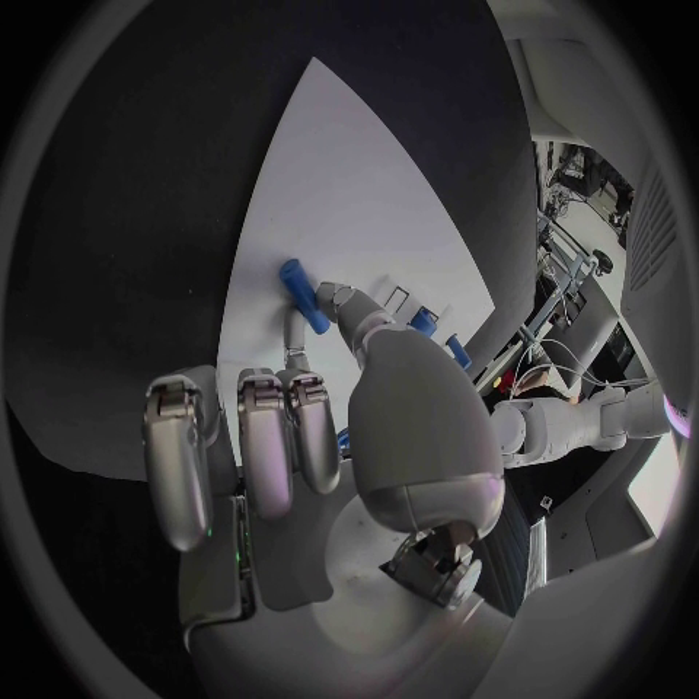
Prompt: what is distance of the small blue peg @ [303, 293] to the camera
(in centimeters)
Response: Somewhere near 12.3cm.

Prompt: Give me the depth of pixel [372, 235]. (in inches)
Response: Roughly 5.0in from the viewpoint.

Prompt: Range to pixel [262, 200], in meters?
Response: 0.086m.

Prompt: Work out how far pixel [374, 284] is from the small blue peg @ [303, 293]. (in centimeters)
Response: Approximately 6.2cm.

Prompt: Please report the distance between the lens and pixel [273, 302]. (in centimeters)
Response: The camera is 12.7cm from pixel [273, 302].

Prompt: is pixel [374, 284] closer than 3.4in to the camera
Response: no

